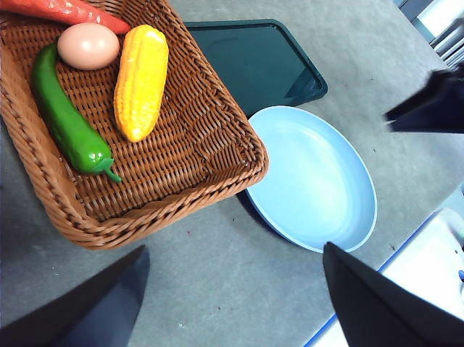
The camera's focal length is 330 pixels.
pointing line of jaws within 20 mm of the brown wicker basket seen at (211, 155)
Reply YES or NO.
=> NO
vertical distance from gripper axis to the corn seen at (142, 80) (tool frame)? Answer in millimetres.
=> up by 45 mm
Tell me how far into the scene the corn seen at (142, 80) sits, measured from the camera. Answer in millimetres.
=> 309 mm
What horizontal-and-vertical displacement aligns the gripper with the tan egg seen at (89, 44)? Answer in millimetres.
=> left by 142 mm; up by 76 mm
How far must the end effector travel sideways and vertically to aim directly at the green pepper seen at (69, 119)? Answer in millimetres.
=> left by 141 mm; up by 17 mm
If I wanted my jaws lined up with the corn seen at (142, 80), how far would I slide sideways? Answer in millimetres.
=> left by 91 mm
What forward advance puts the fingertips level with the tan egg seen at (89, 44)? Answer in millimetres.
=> 234 mm
